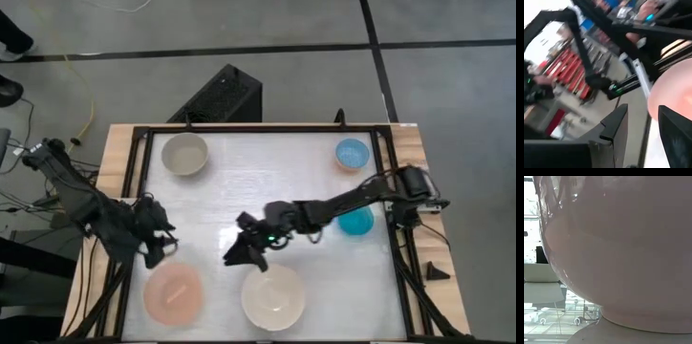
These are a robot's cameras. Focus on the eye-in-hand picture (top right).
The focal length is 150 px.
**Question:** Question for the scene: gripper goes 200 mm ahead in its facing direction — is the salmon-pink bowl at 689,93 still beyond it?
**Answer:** Yes

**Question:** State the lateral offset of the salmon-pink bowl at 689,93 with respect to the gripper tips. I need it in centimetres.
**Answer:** Right: 13.8 cm

